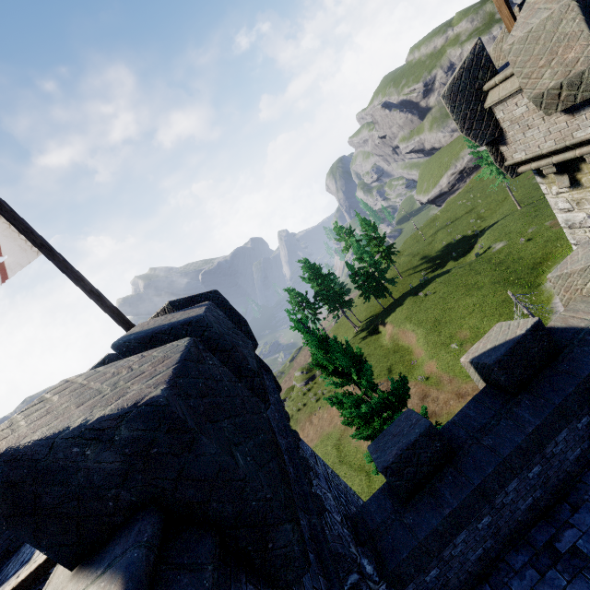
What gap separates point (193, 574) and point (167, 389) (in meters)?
1.04

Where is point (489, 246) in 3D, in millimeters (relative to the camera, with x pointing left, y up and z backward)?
(-23250, 5799, -35344)

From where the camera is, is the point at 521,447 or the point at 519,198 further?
the point at 519,198

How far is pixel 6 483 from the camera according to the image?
5.65 feet

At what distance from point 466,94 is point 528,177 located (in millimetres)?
51648

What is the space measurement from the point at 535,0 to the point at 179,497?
9789mm

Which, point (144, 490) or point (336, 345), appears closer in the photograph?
point (144, 490)

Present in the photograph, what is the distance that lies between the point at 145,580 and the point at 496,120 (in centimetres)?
1062

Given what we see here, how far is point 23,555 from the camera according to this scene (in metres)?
6.13

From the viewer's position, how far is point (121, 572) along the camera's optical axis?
150 centimetres

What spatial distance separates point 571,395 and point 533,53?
6.62 metres

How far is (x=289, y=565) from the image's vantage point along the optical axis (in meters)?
2.18

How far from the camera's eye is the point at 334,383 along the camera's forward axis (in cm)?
1184

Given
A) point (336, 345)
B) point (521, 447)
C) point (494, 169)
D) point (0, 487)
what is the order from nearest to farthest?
point (0, 487), point (521, 447), point (336, 345), point (494, 169)

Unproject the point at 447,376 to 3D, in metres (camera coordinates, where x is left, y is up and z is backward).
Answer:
(-12.75, -6.82, -24.66)

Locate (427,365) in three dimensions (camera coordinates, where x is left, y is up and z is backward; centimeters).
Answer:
(-1237, -660, -2759)

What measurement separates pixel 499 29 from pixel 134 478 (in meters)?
96.5

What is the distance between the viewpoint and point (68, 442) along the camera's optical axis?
5.78 ft

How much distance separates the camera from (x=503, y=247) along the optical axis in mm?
32812

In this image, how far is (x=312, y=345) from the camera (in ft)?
38.5

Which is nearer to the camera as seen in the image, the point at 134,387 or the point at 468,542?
the point at 134,387

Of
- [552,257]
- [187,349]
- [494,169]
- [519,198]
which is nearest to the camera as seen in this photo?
[187,349]

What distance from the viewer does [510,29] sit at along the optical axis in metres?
7.01
